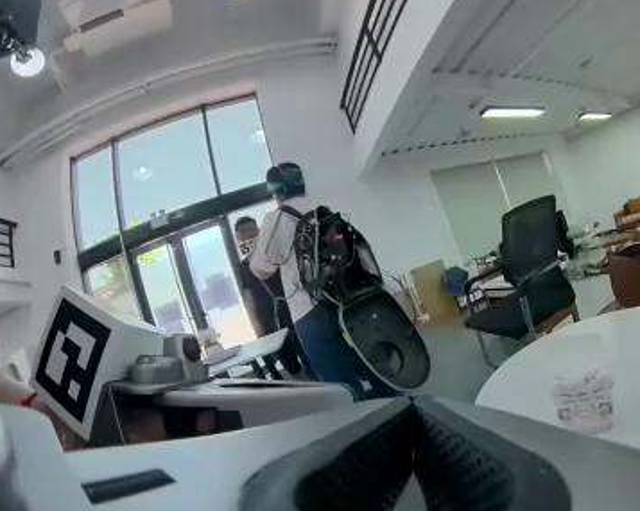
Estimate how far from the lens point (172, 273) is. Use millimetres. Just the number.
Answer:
4236
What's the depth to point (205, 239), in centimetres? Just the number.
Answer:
435.0
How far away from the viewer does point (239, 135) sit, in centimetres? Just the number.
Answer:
454.5
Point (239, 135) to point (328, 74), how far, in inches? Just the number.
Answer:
74.2
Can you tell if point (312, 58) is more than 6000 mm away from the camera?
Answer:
nope
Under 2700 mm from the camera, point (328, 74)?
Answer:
nope
